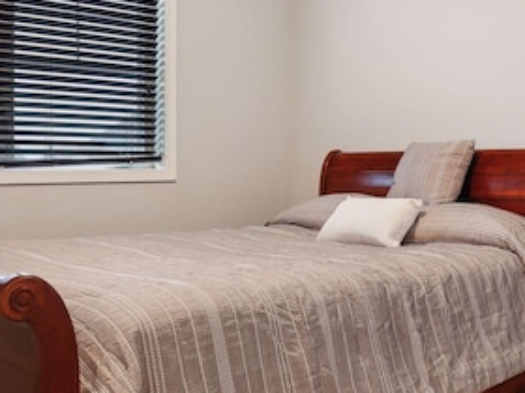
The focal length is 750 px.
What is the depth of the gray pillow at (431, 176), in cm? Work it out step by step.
Endpoints: (387, 196), (474, 141)
Real size ≈ 45.4 cm
Size in pixels = √((474 - 387)² + (196 - 141)²) = 103 px
Distance from the camera = focal length × real size / size in pixels = 750 × 45.4 / 103 = 330.6 cm
